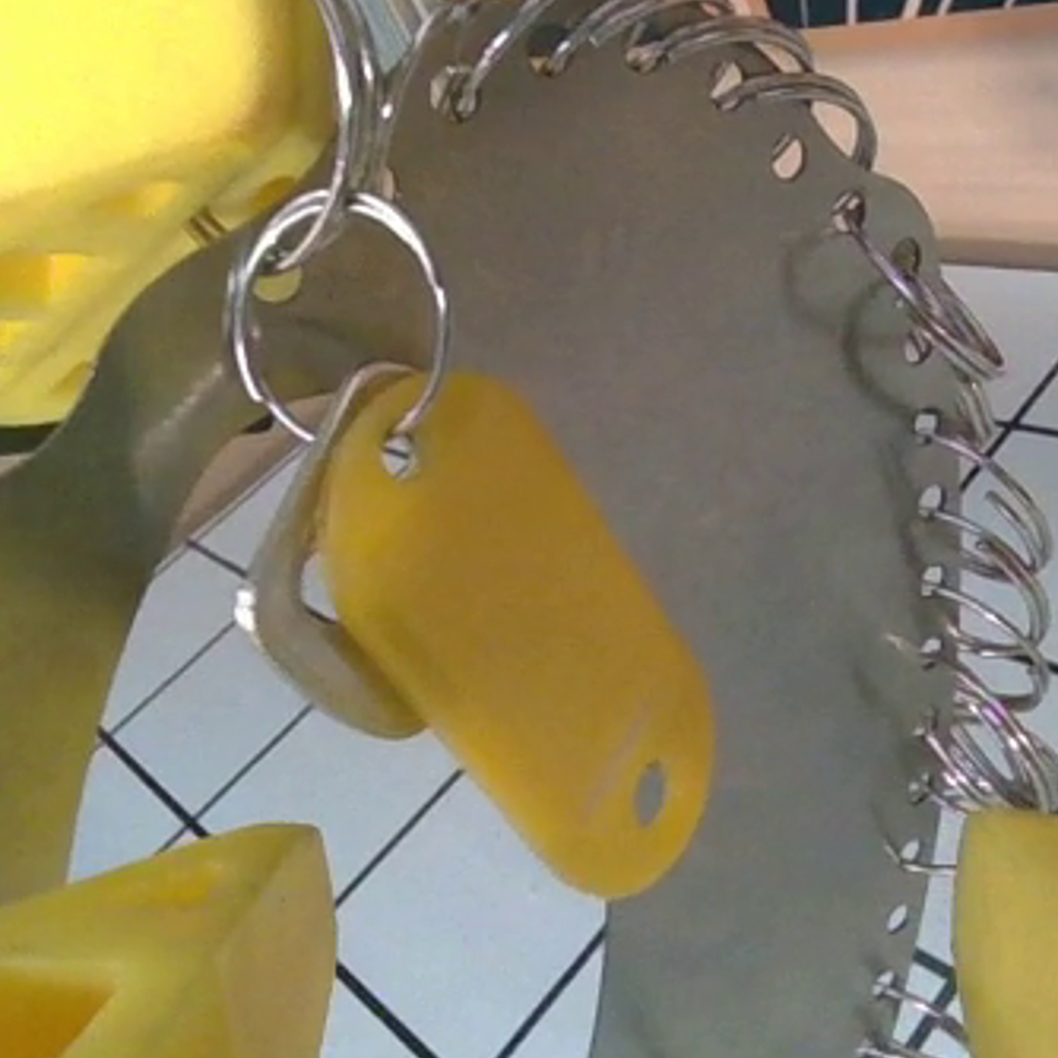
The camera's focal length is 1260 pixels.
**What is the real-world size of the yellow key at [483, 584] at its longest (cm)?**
4.3

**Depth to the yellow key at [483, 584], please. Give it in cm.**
8.9

